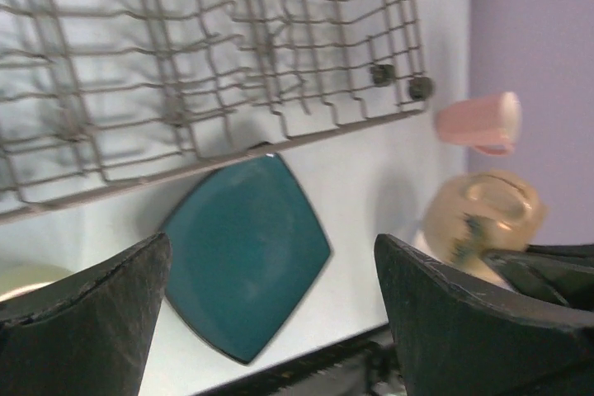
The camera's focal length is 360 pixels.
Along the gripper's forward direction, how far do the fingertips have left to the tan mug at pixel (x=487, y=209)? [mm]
107
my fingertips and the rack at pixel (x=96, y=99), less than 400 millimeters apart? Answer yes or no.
Yes.
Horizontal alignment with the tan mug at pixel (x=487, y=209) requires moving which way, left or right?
right
